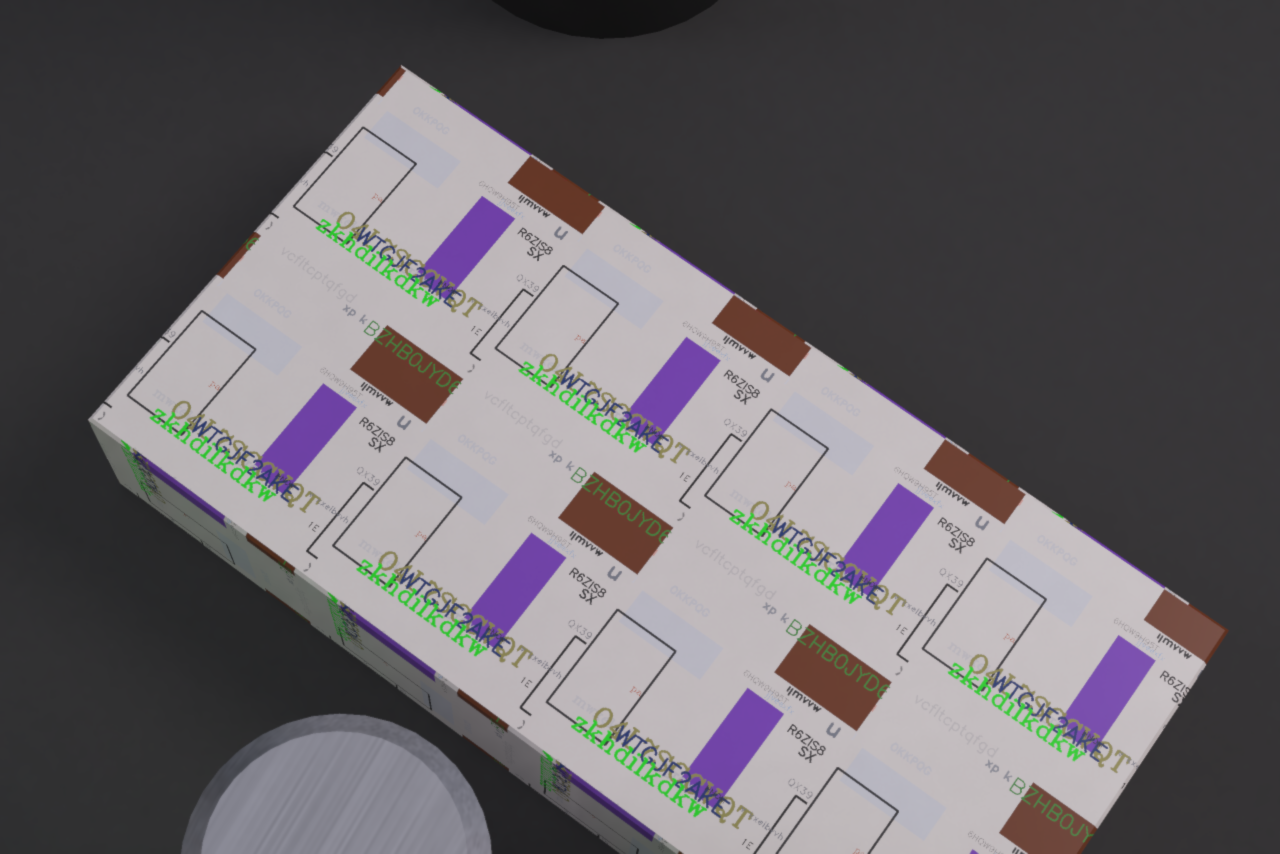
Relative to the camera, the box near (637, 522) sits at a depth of fifty-two centimetres.
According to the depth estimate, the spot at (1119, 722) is fifty-one centimetres from the camera.
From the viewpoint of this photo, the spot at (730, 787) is fifty centimetres away.
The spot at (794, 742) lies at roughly fifty centimetres from the camera.
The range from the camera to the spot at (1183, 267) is fifty-nine centimetres.
